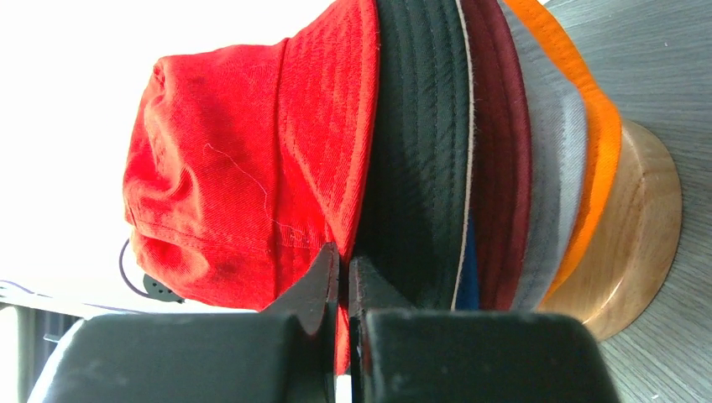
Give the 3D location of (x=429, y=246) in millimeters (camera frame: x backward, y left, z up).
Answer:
(-125, -27, -14)

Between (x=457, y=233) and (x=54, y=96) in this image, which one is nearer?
(x=457, y=233)

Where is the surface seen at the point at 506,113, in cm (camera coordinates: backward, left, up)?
(-12.7, -5.4, 3.2)

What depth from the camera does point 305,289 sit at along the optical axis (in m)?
0.09

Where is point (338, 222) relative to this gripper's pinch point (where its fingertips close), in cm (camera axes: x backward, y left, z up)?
(2.2, 0.1, 1.2)

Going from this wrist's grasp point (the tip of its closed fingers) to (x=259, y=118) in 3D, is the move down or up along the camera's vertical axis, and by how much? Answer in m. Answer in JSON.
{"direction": "up", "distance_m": 0.054}

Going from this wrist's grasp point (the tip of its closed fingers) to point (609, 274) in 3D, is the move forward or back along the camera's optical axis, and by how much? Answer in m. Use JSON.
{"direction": "forward", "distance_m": 0.028}

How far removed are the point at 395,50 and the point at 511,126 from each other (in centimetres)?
4.9

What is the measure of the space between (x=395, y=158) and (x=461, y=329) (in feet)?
0.32

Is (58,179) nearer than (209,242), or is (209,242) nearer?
(209,242)

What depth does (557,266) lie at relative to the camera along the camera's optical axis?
13.9 centimetres

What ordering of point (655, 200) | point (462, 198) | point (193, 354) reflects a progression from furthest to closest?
point (655, 200)
point (462, 198)
point (193, 354)

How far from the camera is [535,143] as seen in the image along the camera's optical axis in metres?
0.13

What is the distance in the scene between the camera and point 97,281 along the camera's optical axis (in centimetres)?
92.0

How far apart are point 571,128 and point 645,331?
0.12 meters

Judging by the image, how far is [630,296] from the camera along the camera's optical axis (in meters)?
0.18

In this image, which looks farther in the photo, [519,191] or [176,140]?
[176,140]

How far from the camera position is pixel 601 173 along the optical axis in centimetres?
12.8

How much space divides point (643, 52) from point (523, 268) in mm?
183

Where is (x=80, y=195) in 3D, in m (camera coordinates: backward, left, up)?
(-0.817, 0.617, 0.025)

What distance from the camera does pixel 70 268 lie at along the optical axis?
0.91 meters

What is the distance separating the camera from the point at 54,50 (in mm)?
684

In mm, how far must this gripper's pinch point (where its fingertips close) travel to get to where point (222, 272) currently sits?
53

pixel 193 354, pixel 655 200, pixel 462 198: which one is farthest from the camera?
pixel 655 200

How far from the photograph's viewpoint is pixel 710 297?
0.15 metres

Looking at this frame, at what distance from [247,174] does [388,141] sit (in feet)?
0.20

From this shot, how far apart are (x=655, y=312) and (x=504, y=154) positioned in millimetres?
129
